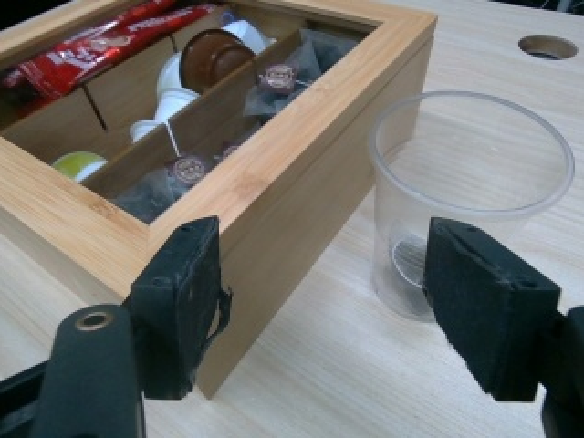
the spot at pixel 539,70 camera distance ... 13.7 inches
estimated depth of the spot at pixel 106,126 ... 9.7 inches
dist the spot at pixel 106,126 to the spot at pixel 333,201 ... 5.9 inches
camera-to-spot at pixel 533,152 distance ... 6.0 inches
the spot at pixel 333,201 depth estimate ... 8.4 inches
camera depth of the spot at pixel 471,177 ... 7.4 inches
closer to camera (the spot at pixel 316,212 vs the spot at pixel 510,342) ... the spot at pixel 510,342
